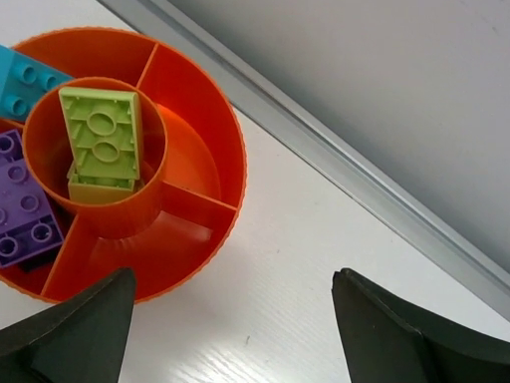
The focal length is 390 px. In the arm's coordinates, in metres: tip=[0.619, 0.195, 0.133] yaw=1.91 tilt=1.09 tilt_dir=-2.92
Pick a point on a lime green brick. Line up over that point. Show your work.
Lime green brick: at (101, 140)
Where the gripper would land: (193, 291)
Offset right in the picture ≈ -0.055 m
Offset up in the picture ≈ 0.062 m
Picture right, in the arm's axes = (cos(yaw), sin(yaw)) = (cos(1.91), sin(1.91)) = (-0.333, 0.943)
Picture up, in the arm's axes = (-sin(yaw), cos(yaw)) = (-0.943, -0.333)
Move = offset right × picture right + offset up × picture up = -0.055 × (-0.333, 0.943) + 0.062 × (-0.943, -0.333) = (-0.040, -0.073) m
Goal = tip + move = (0.619, 0.195) + (-0.040, -0.073) = (0.579, 0.122) m
Length of the move = √((-0.040)² + (-0.073)²) = 0.083 m
Lined up to begin with (within 0.02 m)? 0.083 ≥ 0.02, so no
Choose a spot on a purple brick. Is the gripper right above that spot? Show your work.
Purple brick: at (4, 196)
Where the gripper would land: (193, 291)
Offset right in the picture ≈ -0.101 m
Offset up in the picture ≈ 0.041 m
Picture right, in the arm's axes = (cos(yaw), sin(yaw)) = (cos(1.91), sin(1.91)) = (-0.333, 0.943)
Picture up, in the arm's axes = (-sin(yaw), cos(yaw)) = (-0.943, -0.333)
Move = offset right × picture right + offset up × picture up = -0.101 × (-0.333, 0.943) + 0.041 × (-0.943, -0.333) = (-0.005, -0.109) m
Goal = tip + move = (0.619, 0.195) + (-0.005, -0.109) = (0.614, 0.086) m
Length of the move = √((-0.005)² + (-0.109)²) = 0.109 m
Lined up (within 0.02 m)? 0.109 ≥ 0.02, so no
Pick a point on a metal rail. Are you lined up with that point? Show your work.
Metal rail: at (363, 165)
Where the gripper would land: (193, 291)
Offset right in the picture ≈ 0.153 m
Offset up in the picture ≈ 0.113 m
Picture right, in the arm's axes = (cos(yaw), sin(yaw)) = (cos(1.91), sin(1.91)) = (-0.333, 0.943)
Picture up, in the arm's axes = (-sin(yaw), cos(yaw)) = (-0.943, -0.333)
Move = offset right × picture right + offset up × picture up = 0.153 × (-0.333, 0.943) + 0.113 × (-0.943, -0.333) = (-0.158, 0.107) m
Goal = tip + move = (0.619, 0.195) + (-0.158, 0.107) = (0.461, 0.302) m
Length of the move = √((-0.158)² + 0.107²) = 0.191 m
Lined up (within 0.02 m)? 0.191 ≥ 0.02, so no
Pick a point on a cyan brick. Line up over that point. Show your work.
Cyan brick: at (14, 80)
Where the gripper would land: (193, 291)
Offset right in the picture ≈ -0.095 m
Offset up in the picture ≈ 0.091 m
Picture right, in the arm's axes = (cos(yaw), sin(yaw)) = (cos(1.91), sin(1.91)) = (-0.333, 0.943)
Picture up, in the arm's axes = (-sin(yaw), cos(yaw)) = (-0.943, -0.333)
Move = offset right × picture right + offset up × picture up = -0.095 × (-0.333, 0.943) + 0.091 × (-0.943, -0.333) = (-0.054, -0.120) m
Goal = tip + move = (0.619, 0.195) + (-0.054, -0.120) = (0.565, 0.075) m
Length of the move = √((-0.054)² + (-0.120)²) = 0.132 m
Lined up to begin with (within 0.02 m)? 0.132 ≥ 0.02, so no
